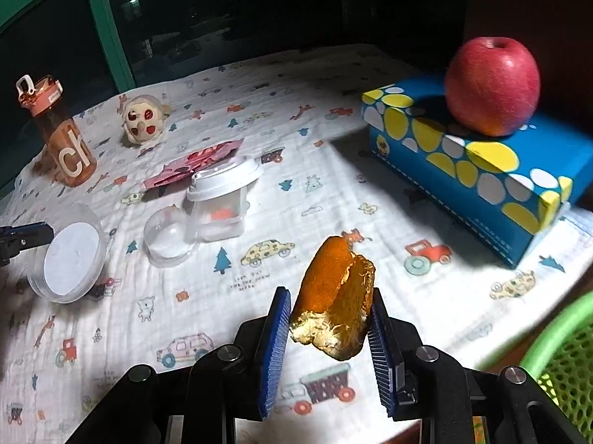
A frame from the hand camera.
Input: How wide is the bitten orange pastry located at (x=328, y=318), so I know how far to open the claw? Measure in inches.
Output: 1.1 inches, roughly.
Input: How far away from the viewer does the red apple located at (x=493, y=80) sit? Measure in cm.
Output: Around 17.7 centimeters.
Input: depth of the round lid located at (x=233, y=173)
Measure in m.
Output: Roughly 0.288 meters from the viewpoint.
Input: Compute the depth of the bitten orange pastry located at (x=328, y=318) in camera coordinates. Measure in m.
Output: Close to 0.103 meters.
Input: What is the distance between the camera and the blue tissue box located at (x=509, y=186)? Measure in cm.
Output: That's 18.4 centimeters.
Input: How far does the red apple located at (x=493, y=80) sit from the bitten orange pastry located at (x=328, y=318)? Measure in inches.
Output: I'd say 7.7 inches.
